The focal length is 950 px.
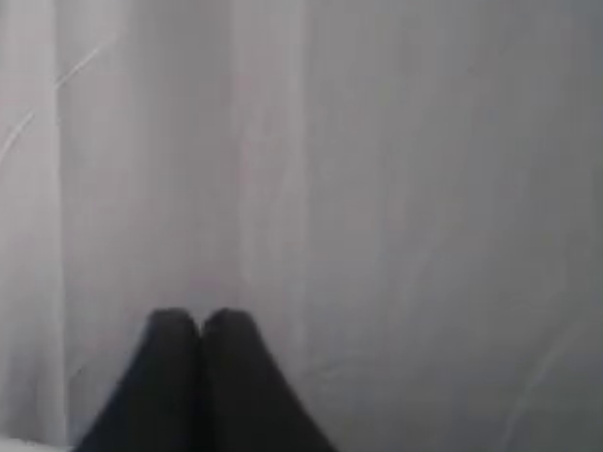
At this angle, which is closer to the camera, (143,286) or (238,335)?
(238,335)

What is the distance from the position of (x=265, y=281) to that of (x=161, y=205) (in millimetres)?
118

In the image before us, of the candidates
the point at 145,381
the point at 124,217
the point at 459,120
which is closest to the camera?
the point at 145,381

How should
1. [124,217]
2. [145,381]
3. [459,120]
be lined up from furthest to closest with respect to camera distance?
[124,217] → [459,120] → [145,381]

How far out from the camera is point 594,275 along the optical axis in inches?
31.64

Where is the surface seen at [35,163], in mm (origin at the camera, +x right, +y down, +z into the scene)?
(-254, -59, 891)

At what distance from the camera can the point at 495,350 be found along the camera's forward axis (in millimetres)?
842

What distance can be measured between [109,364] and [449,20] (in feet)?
1.501

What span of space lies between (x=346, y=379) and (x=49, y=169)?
338mm

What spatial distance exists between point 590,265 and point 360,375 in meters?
0.218

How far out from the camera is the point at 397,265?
84.1 cm

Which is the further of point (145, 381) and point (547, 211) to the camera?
point (547, 211)

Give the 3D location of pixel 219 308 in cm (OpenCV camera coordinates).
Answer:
(-7.6, 7.6, 89.0)

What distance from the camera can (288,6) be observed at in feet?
2.608

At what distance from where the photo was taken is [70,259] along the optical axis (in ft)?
2.990

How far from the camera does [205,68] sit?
82.7 cm

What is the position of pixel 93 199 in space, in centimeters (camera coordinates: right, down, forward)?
(-19.6, -2.4, 88.8)

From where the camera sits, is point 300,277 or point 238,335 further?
point 300,277

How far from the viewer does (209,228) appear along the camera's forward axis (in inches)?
34.24

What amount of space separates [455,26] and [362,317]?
0.875ft

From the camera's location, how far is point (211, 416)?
9.2 centimetres

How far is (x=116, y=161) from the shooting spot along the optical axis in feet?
2.857

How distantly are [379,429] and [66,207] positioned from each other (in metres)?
0.351
